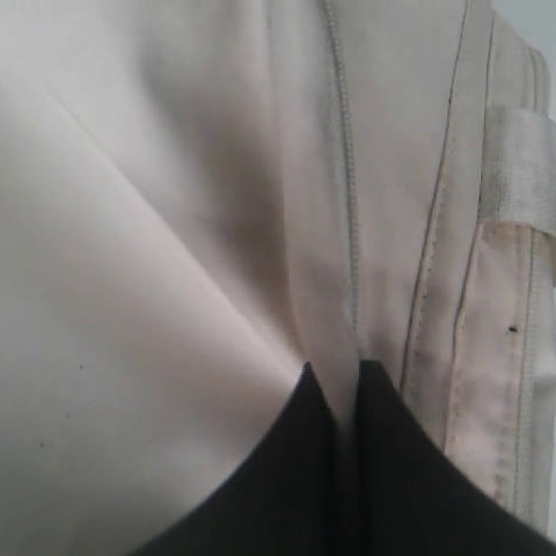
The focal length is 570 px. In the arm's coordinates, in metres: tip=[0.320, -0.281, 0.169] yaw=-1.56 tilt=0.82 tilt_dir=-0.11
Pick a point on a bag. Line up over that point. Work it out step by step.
Bag: pixel (145, 312)
Going straight down, the gripper lands at: (292, 474)
Gap right in the image ≈ -0.064 m
Gap up in the image ≈ 0.056 m
Image right, in the arm's axes = (cos(yaw), sin(yaw)) = (cos(-1.56), sin(-1.56)) = (0.011, -1.000)
Image up, in the arm's axes = (-sin(yaw), cos(yaw)) = (1.000, 0.011)
Move = gap right × image right + gap up × image up = -0.064 × (0.011, -1.000) + 0.056 × (1.000, 0.011) = (0.055, 0.065) m
Target = tip + move = (0.320, -0.281) + (0.055, 0.065) = (0.375, -0.216) m
Distance to move = √(0.055² + 0.065²) = 0.085 m
Lined up already (within 0.02 m)? 0.085 ≥ 0.02, so no
